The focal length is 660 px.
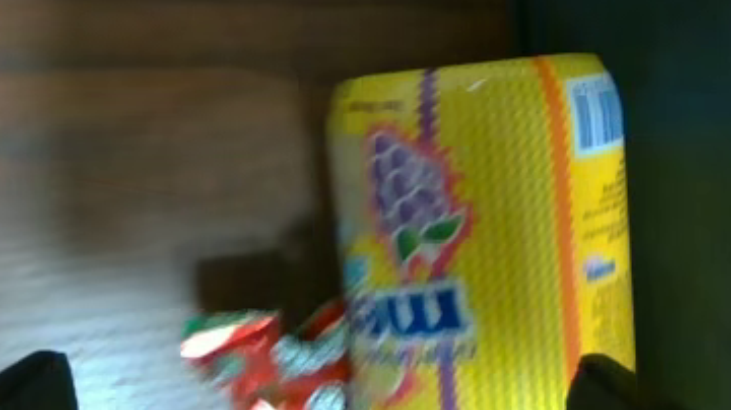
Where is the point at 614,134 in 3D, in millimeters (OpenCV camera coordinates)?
(43, -12, 116)

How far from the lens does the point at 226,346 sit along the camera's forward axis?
0.143 m

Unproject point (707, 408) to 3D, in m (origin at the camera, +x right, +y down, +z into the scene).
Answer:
(0.061, 0.036, 0.126)

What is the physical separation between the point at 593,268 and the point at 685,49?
0.133 feet

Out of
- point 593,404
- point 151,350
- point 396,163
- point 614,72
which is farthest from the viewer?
point 151,350

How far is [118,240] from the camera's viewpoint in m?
0.149

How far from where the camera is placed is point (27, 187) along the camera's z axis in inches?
5.60

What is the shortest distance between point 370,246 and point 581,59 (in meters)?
0.049

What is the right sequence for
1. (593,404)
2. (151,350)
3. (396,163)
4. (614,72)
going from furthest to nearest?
(151,350)
(614,72)
(396,163)
(593,404)

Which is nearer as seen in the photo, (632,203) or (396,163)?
(396,163)

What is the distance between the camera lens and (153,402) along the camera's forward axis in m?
0.157

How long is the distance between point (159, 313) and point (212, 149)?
41 mm

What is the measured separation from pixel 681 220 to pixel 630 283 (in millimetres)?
15

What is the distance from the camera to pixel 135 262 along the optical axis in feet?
0.496

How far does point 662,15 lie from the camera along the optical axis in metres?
0.118

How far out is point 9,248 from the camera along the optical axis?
5.63 inches

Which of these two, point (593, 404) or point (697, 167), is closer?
point (593, 404)

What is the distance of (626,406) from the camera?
0.082 meters

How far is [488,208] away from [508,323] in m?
0.020

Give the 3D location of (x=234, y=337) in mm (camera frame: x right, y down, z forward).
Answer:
(-28, 28, 143)

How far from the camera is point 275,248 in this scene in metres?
0.159
